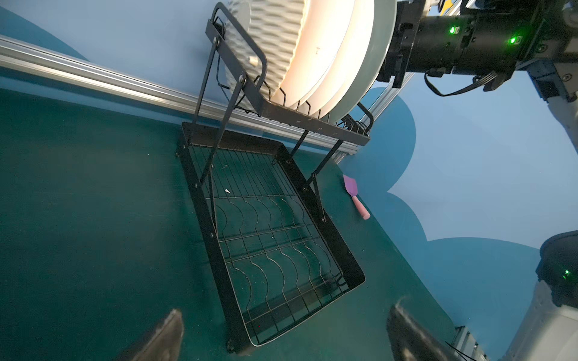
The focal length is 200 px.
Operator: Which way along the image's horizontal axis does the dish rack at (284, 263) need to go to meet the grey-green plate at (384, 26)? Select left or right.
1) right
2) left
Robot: 1) right
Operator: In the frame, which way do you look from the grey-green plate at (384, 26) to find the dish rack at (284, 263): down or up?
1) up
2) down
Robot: 2) down
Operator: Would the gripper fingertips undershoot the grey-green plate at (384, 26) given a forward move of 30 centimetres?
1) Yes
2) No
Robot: 2) No
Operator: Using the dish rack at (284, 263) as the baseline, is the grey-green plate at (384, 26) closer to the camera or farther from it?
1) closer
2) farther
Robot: 1) closer
